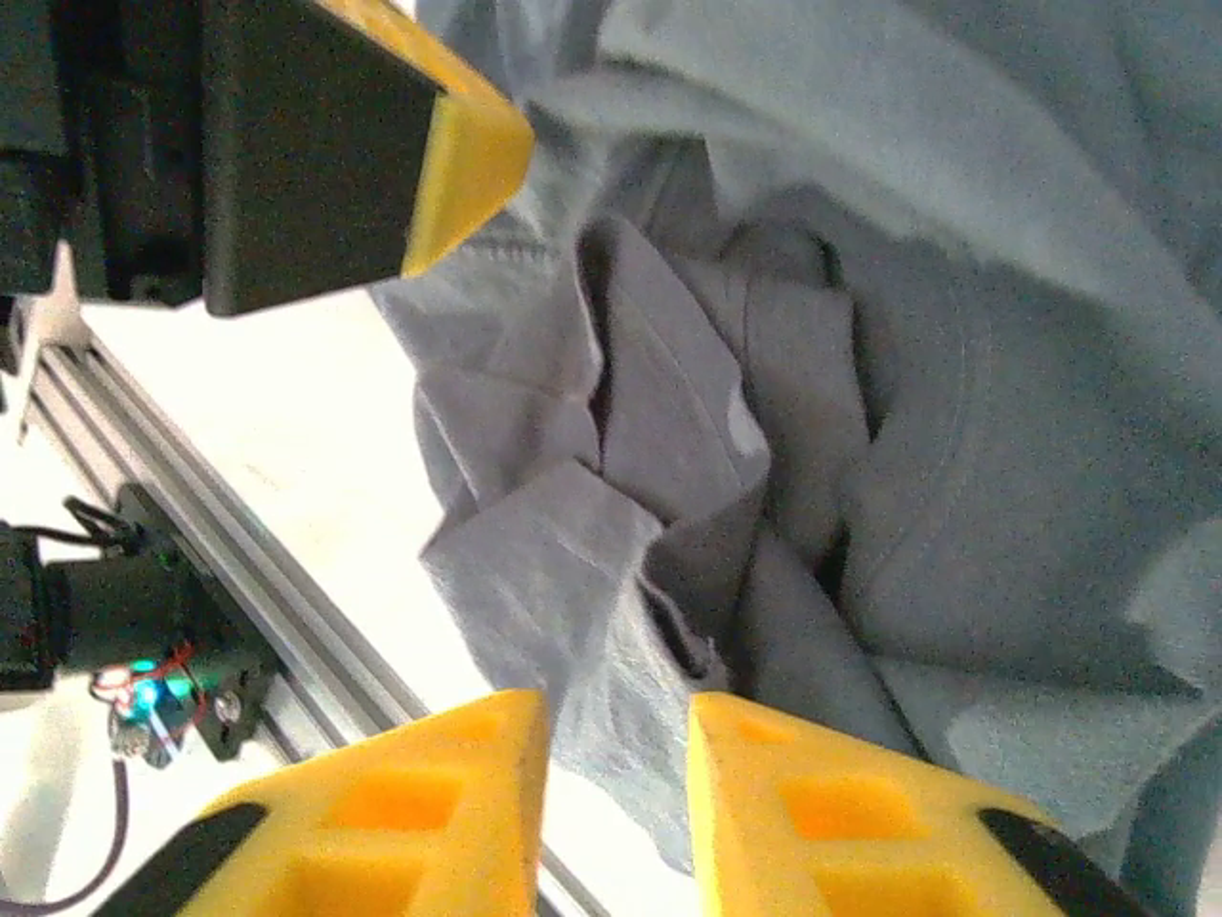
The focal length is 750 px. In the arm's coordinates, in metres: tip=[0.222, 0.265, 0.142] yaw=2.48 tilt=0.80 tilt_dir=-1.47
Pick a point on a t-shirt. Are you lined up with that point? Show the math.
T-shirt: at (575, 554)
Spot straight below the gripper: (799, 658)
Gap right in the picture ≈ -0.062 m
Gap up in the picture ≈ 0.018 m
Picture right, in the arm's axes = (cos(yaw), sin(yaw)) = (cos(2.48), sin(2.48)) = (-0.789, 0.614)
Picture up, in the arm's axes = (-sin(yaw), cos(yaw)) = (-0.614, -0.789)
Move = gap right · picture right + gap up · picture up = -0.062 · (-0.789, 0.614) + 0.018 · (-0.614, -0.789) = (0.038, -0.052) m
Target = tip + move = (0.222, 0.265) + (0.038, -0.052) = (0.260, 0.213) m
Length of the move = √(0.038² + (-0.052)²) = 0.064 m
Lined up (within 0.02 m)? 0.064 ≥ 0.02, so no
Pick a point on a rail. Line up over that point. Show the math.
Rail: at (212, 554)
Spot straight below the gripper: (799, 658)
Gap right in the picture ≈ -0.366 m
Gap up in the picture ≈ 0.005 m
Picture right, in the arm's axes = (cos(yaw), sin(yaw)) = (cos(2.48), sin(2.48)) = (-0.789, 0.614)
Picture up, in the arm's axes = (-sin(yaw), cos(yaw)) = (-0.614, -0.789)
Move = gap right · picture right + gap up · picture up = -0.366 · (-0.789, 0.614) + 0.005 · (-0.614, -0.789) = (0.286, -0.229) m
Target = tip + move = (0.222, 0.265) + (0.286, -0.229) = (0.508, 0.036) m
Length of the move = √(0.286² + (-0.229)²) = 0.366 m
Lined up before the move (within 0.02 m)? 0.366 ≥ 0.02, so no
